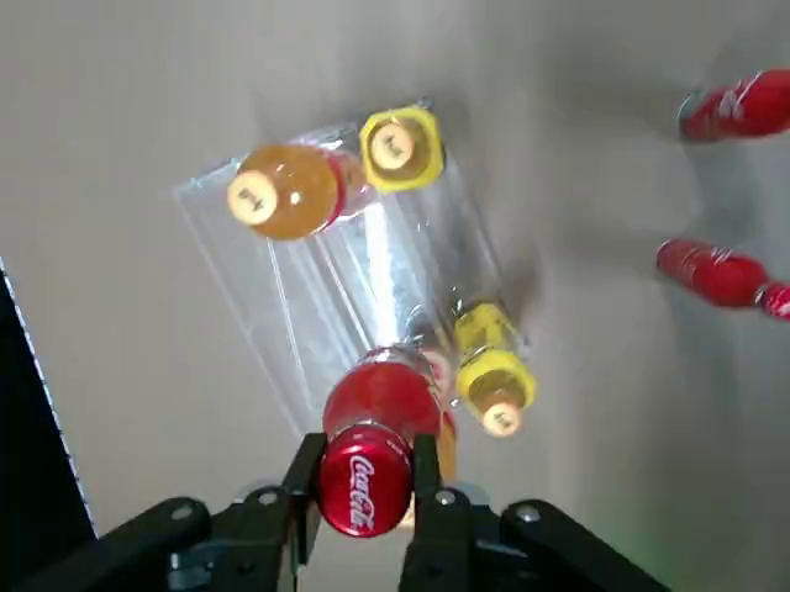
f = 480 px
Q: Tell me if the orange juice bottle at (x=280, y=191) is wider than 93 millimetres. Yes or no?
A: no
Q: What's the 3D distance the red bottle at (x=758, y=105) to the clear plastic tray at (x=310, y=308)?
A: 481 millimetres
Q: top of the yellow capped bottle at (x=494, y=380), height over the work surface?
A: 222 millimetres
